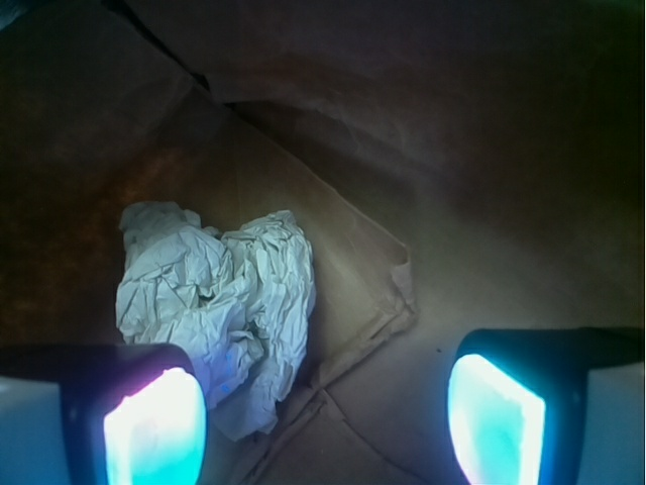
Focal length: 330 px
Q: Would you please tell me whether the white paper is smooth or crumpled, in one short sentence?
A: The white paper is crumpled.
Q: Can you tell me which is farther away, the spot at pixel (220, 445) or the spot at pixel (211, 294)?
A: the spot at pixel (220, 445)
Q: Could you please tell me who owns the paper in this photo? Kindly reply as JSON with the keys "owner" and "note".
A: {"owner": null, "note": "Sorry, the photo doesn't show who owns the paper, so I can't tell."}
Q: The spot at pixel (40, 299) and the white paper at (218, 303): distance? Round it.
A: about 3 inches
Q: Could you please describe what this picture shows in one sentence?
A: The picture shows a crumpled piece of white paper lying on a creased brown paper-like surface, with two brightly glowing gripper fingers at the bottom edge.
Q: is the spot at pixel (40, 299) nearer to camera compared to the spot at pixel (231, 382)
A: no
